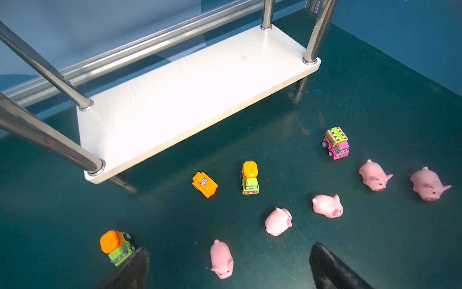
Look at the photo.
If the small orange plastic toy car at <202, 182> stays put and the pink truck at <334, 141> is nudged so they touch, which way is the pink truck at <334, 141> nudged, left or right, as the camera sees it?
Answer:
left
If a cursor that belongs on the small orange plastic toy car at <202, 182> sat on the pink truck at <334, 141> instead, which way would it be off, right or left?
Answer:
right
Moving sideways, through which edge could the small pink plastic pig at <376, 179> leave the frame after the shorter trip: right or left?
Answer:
right
